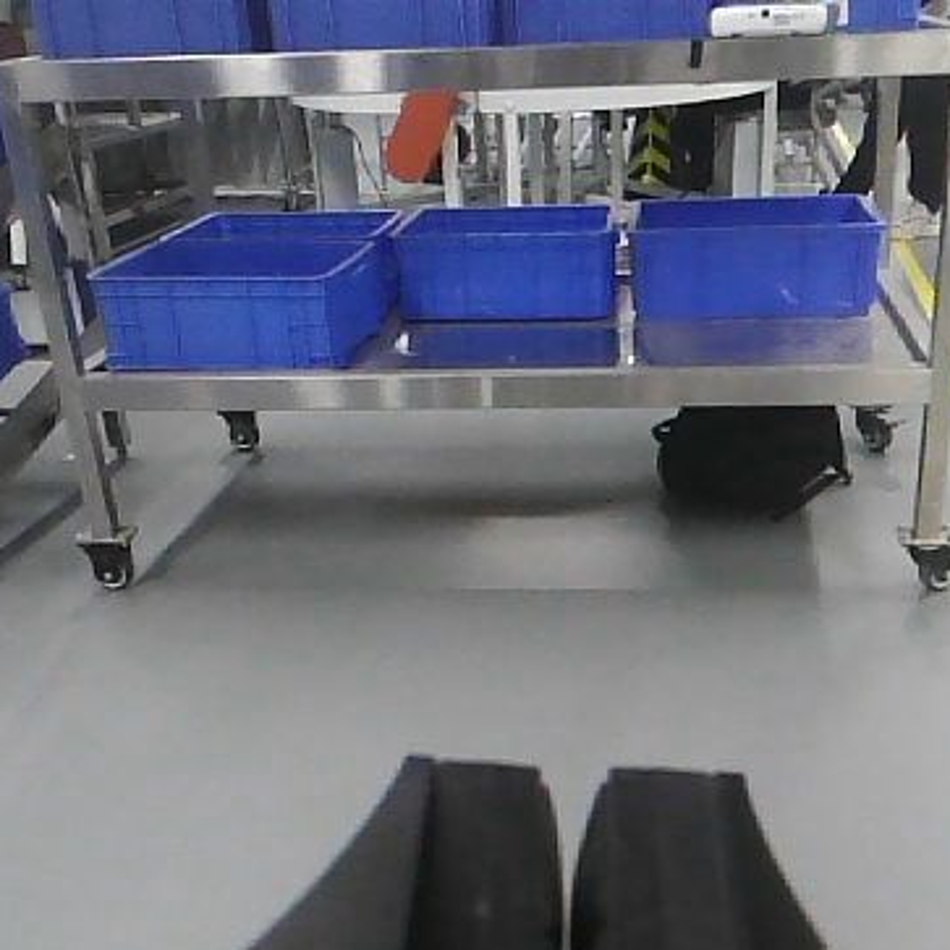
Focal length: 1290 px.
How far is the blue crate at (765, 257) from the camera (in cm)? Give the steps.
Actual span ≈ 43.8 cm
Opposite edges: (635, 260), (881, 255)
Apparent span = √((881 - 635)² + (260 - 255)²) = 246 px
Distance from the camera = focal length · actual span / apparent span = 1290 · 43.8 / 246 = 229.7 cm
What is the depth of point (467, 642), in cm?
206.7
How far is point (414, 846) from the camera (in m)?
0.103
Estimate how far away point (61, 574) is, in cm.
235.2
